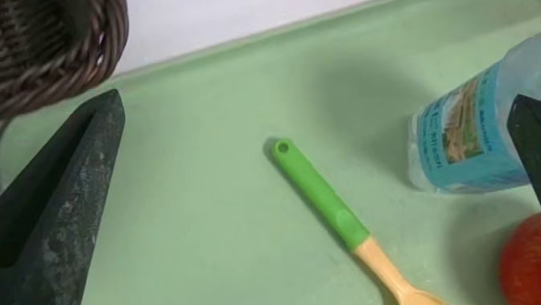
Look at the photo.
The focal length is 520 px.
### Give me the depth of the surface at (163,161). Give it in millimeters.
306 millimeters

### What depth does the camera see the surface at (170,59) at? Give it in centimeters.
31.1 centimeters

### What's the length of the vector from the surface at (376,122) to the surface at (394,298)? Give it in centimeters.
10.8 centimeters

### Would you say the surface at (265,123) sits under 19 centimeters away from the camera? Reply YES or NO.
NO

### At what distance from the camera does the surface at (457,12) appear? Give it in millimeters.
356 millimeters

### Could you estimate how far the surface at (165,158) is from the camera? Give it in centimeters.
30.6 centimeters

